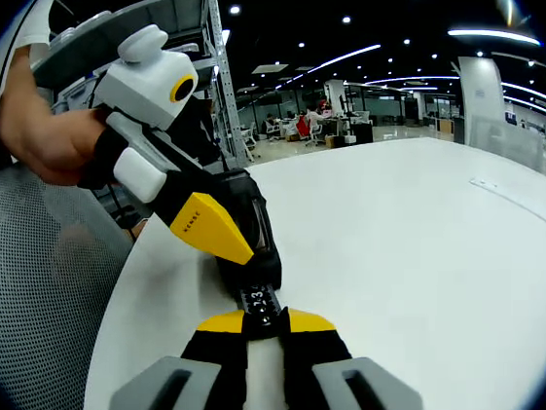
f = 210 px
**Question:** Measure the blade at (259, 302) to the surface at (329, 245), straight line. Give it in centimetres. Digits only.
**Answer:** 9.5

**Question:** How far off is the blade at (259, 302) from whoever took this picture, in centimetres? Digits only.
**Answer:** 12.1

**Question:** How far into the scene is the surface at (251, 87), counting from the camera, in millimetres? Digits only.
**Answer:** 5576

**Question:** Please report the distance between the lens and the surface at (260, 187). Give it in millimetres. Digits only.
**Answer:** 386

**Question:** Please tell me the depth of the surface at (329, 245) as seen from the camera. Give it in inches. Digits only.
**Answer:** 7.4

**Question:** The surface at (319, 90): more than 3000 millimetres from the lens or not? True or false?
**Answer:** True.

